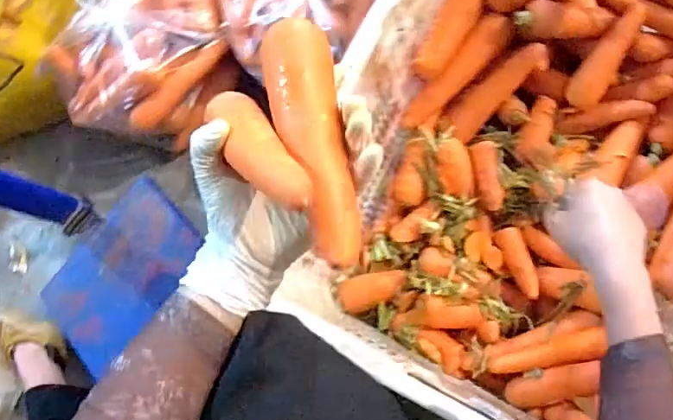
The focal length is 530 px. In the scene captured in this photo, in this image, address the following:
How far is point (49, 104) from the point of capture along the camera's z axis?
1.018 metres

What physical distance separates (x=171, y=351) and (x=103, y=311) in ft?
1.754

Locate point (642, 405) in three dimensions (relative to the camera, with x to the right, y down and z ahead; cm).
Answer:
(23.7, 13.5, 33.7)

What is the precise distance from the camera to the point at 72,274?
2.723ft

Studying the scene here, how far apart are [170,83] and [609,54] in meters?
0.621

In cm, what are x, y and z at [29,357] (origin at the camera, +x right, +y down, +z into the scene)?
(-53.5, 23.8, 78.9)

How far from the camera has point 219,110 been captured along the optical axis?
1.257 ft

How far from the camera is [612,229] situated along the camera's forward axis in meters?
0.408

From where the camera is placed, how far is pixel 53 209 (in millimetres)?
824

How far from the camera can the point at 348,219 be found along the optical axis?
33.6 cm

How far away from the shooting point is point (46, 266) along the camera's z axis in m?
0.965

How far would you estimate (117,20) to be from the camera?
2.450 ft

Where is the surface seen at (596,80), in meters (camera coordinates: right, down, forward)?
(0.337, -0.182, 0.625)

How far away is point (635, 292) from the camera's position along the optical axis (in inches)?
15.13
